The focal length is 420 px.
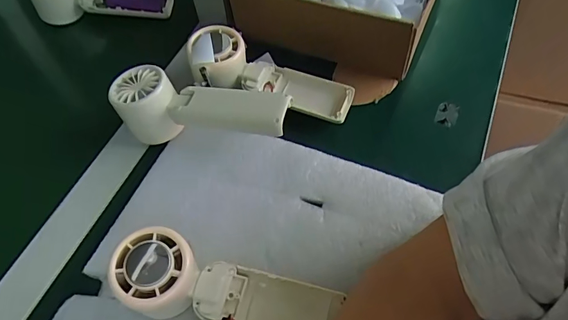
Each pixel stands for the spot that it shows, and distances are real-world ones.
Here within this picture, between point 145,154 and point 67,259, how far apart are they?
0.11 m

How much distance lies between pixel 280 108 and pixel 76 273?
212 millimetres

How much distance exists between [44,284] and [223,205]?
0.16 meters

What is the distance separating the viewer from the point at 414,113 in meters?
0.44

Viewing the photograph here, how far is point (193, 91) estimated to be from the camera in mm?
374

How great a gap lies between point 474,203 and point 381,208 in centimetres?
11.7

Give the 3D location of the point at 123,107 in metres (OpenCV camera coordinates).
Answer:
(-0.140, -0.046, 0.367)

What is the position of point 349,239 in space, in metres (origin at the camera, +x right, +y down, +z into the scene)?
(0.053, 0.065, 0.341)

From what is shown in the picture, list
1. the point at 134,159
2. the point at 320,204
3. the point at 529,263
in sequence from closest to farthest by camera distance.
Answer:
the point at 529,263
the point at 320,204
the point at 134,159

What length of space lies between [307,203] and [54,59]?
1.994 ft

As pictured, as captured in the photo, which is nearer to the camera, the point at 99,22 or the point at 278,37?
the point at 278,37

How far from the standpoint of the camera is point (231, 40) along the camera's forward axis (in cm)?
40.5

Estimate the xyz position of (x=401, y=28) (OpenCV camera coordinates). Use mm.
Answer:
(107, -121, 385)

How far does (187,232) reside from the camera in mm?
350

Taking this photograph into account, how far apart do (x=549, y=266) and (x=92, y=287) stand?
31.4cm

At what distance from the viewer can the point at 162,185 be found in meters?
0.37

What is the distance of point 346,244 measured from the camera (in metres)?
0.34

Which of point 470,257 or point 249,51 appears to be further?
point 249,51

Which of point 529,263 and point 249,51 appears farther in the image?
point 249,51

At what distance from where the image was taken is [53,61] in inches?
29.09

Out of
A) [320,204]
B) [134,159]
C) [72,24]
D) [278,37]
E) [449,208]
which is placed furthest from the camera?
[72,24]

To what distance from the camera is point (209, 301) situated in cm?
29.3

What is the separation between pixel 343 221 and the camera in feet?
1.15
